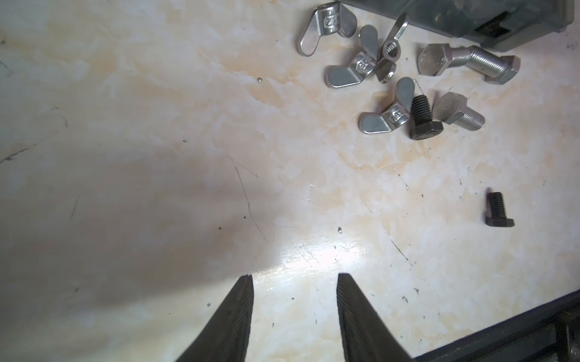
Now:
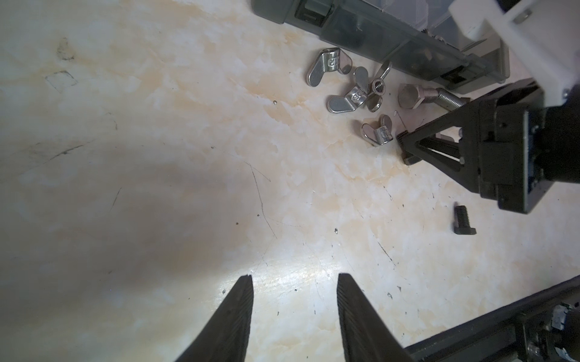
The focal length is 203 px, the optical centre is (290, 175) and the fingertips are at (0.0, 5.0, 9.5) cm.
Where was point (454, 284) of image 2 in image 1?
[483, 283]
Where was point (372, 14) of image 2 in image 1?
out of view
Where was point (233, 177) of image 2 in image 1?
[213, 175]
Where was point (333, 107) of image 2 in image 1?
[333, 81]
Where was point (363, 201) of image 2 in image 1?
[373, 193]
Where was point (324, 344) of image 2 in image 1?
[328, 355]
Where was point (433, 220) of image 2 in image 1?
[459, 210]
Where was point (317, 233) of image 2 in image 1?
[317, 234]
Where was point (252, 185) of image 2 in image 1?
[235, 183]
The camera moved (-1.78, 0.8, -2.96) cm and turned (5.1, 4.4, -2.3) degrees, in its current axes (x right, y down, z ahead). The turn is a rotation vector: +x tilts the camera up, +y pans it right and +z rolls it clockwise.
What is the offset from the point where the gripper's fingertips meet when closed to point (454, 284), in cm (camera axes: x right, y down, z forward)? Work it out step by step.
Match in image 1: (483, 283)
Lens distortion: small
Corrected for the turn = (483, 283) rotated by (-5.1, -4.4, 2.3) degrees = (460, 306)
Shift in y = 306 - 284 = 22 px
Pixels from centre = 306 - 175 = 131 px
Depth = (focal length * move down - pixels from centre * move ahead) / shift = (203 * 0.8 - 131 * (-2.96)) / 22 = (162.4 - (-387.76)) / 22 = 550.16 / 22 = 25.0 cm
Right of the camera: about 20.2 cm
Down from the camera: about 12.7 cm
Offset = (right, down, depth) - fingertips = (20.2, 12.7, 25.0) - (0.0, 5.0, 9.5) = (20.2, 7.7, 15.5) cm
Would the fingertips close on that exact spot? no
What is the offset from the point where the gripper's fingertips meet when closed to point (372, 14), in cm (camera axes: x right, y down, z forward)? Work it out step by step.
Match in image 1: out of view, so can't triangulate
Depth by eye: about 16.7 cm
Right of the camera: about 6.8 cm
Down from the camera: about -12.5 cm
Offset = (right, down, depth) - fingertips = (6.8, -12.5, 16.7) - (0.0, 5.0, 9.5) = (6.8, -17.5, 7.2) cm
Would the fingertips close on that exact spot? no
